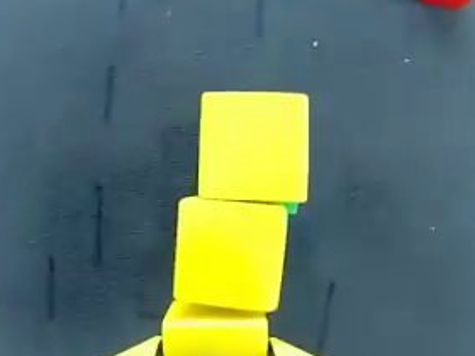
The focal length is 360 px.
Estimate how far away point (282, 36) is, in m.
0.178
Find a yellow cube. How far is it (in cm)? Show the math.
Location: (253, 133)
Edges: (253, 92), (253, 200)
Size in the image = 200 − 92 = 108 px
True size ≈ 3.0 cm
Depth = focal length × true size / size in the image = 360 × 3.0 / 108 = 10.0 cm
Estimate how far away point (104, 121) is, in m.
0.193
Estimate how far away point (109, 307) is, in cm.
19.8
